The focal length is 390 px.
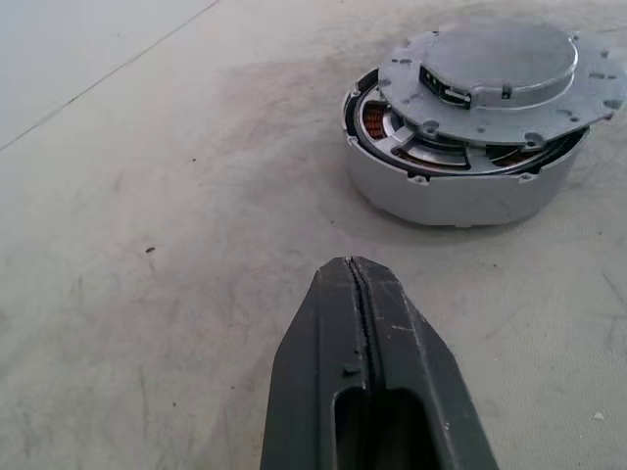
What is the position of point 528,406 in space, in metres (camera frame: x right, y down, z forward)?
(0.056, 0.043, 0.098)

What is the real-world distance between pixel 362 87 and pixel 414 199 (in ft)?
0.20

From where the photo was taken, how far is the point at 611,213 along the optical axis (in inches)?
5.20

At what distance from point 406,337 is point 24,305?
0.488 ft

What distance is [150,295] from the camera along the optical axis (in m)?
0.14

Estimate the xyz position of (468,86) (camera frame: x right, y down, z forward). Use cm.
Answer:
(4.9, -4.8, 12.0)

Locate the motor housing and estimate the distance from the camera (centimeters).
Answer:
(460, 190), 11.9 centimeters

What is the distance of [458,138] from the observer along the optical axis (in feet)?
0.39

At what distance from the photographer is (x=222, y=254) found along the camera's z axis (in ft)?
0.48

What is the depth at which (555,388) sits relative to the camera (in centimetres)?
10.0

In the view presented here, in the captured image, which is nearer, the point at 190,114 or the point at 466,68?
the point at 466,68

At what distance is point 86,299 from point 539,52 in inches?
7.10

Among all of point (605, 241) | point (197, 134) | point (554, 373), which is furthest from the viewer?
point (197, 134)

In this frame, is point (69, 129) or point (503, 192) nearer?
point (503, 192)

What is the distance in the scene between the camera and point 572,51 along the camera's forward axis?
122mm

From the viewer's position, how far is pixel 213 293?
135 mm

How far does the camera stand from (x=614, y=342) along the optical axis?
10.5cm

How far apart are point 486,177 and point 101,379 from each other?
0.13 metres
